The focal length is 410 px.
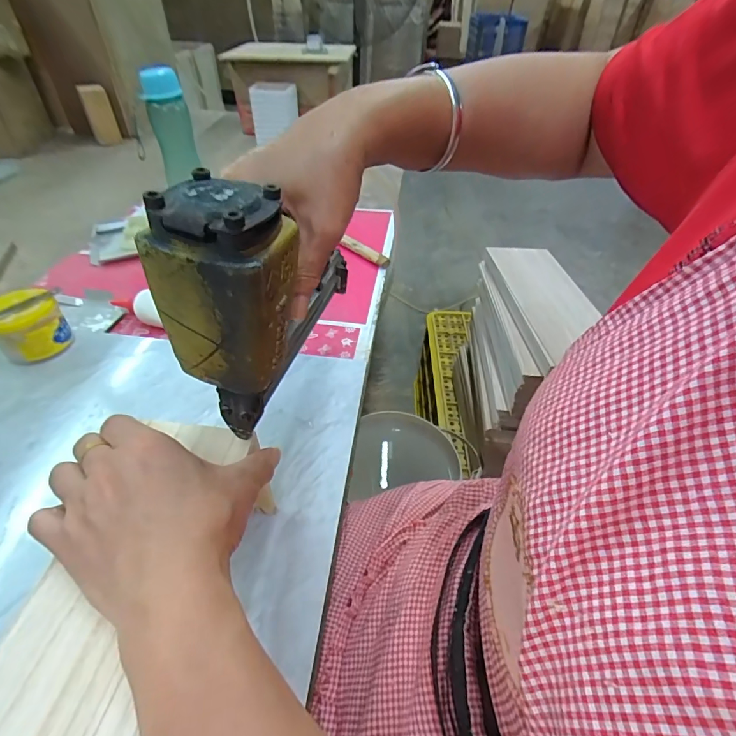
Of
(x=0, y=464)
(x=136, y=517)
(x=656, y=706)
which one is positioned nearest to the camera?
(x=656, y=706)

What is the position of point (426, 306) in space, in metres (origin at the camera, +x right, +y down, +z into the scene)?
(0.264, -0.278, 1.844)

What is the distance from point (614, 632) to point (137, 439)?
0.818ft

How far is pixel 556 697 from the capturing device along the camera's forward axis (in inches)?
5.70

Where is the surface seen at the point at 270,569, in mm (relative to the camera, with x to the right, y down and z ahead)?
(-82, 170, 344)

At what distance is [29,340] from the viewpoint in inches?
19.17

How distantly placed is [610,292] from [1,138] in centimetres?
231.7

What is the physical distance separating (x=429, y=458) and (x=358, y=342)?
417mm

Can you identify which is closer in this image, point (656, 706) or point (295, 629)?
point (656, 706)

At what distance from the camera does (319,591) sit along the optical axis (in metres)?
0.334

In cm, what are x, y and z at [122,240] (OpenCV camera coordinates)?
(-45.8, -23.7, 76.1)

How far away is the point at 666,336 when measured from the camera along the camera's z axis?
0.170 meters

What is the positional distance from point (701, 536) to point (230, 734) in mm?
170

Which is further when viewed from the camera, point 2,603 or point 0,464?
point 0,464

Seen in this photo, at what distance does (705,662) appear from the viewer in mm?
109

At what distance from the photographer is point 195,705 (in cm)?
14.6

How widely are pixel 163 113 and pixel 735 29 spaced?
35.51 inches

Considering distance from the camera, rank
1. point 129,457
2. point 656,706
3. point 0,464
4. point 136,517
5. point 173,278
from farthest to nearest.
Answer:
point 0,464 → point 129,457 → point 136,517 → point 173,278 → point 656,706

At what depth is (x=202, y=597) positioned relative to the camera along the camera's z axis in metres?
0.173

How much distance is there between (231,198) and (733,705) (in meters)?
0.231

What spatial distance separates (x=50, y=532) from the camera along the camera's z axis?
22.9cm

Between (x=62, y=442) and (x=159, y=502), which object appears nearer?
(x=159, y=502)

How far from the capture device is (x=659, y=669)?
0.117 meters
